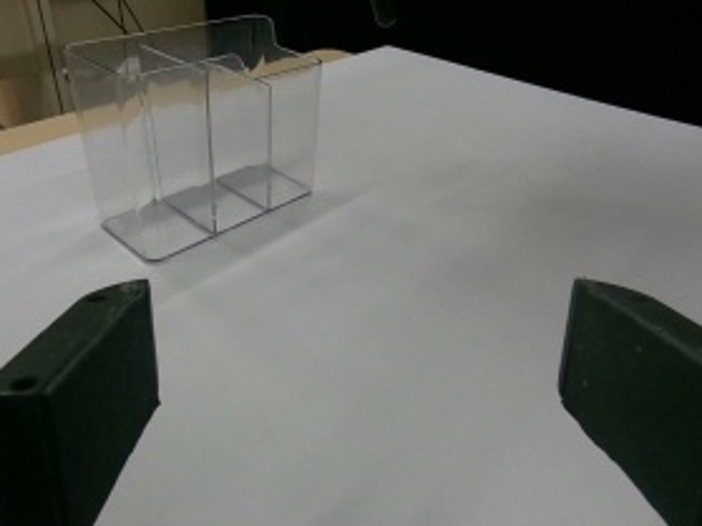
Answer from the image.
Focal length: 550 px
At what distance from the camera does the surface at [69, 368] appear?
Answer: 6.6 cm
At what distance from the camera does the surface at [197, 101] appear?
Answer: 26.8 cm
At what distance from the camera does the surface at [627, 200] appear?
Answer: 41.5 cm
At what distance from the camera does the surface at [310, 61] appear?
Answer: 33.6 cm
At what distance from the camera does the surface at [673, 220] appear?
Answer: 39.7 cm
At what distance from the camera does the surface at [323, 101] appear?
Answer: 53.7 cm
Any idea how far the surface at [69, 368] is from the surface at [627, 200]?
Answer: 42.7 cm
